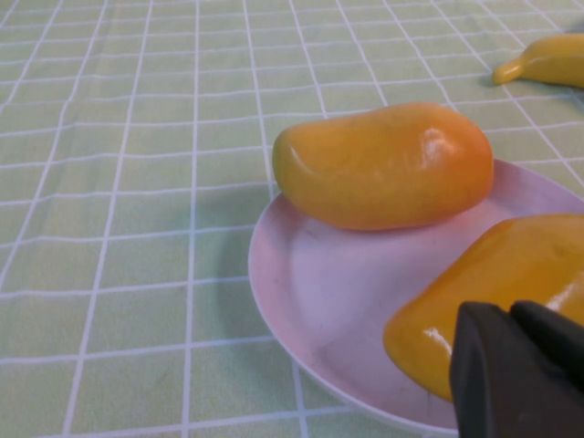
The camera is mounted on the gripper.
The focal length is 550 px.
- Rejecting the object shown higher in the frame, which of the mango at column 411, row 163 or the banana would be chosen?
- the mango
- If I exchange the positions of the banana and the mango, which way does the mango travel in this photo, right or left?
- right
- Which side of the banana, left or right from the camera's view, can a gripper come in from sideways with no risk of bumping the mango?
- right
